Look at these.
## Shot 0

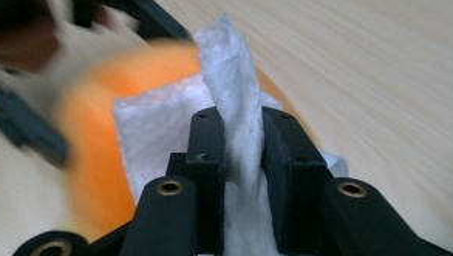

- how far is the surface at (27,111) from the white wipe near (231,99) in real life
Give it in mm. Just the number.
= 83
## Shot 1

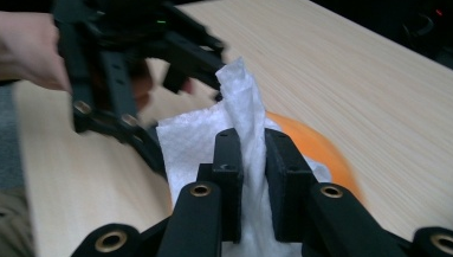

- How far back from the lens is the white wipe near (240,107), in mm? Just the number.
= 113
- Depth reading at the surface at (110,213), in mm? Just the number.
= 220
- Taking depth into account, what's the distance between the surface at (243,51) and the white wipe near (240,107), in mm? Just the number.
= 332
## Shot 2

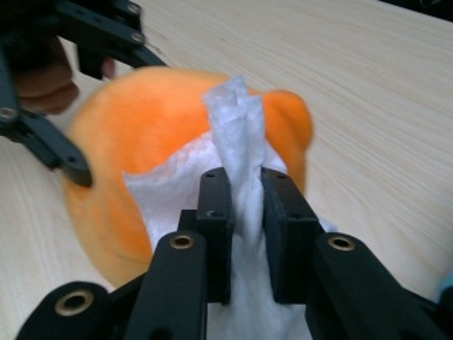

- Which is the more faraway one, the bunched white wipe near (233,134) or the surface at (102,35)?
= surface at (102,35)
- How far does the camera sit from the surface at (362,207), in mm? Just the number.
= 229
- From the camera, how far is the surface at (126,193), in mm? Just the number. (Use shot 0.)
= 106
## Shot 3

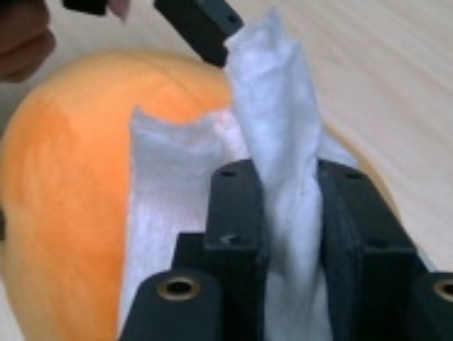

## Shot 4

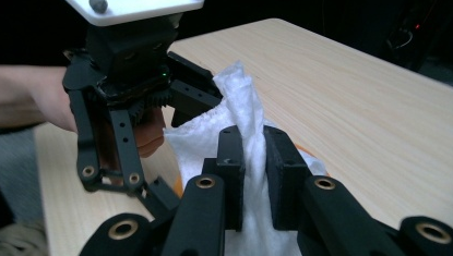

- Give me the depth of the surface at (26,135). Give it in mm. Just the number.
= 1211
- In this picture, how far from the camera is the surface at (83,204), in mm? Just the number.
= 242
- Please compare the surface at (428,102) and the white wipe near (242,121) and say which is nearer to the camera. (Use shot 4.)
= white wipe near (242,121)
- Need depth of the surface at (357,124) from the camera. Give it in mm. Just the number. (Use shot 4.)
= 333
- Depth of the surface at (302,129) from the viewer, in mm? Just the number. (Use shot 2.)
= 139
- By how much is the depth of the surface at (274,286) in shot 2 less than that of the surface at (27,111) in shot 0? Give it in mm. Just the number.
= 47
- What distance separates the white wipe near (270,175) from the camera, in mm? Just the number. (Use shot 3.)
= 97
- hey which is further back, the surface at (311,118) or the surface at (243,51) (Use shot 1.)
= surface at (243,51)
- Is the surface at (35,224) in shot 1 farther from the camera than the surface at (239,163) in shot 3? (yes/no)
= yes
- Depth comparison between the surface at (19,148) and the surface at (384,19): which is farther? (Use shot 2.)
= surface at (384,19)
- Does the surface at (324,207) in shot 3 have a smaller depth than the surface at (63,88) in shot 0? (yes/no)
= yes
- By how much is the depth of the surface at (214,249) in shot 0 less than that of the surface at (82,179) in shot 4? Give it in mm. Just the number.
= 44
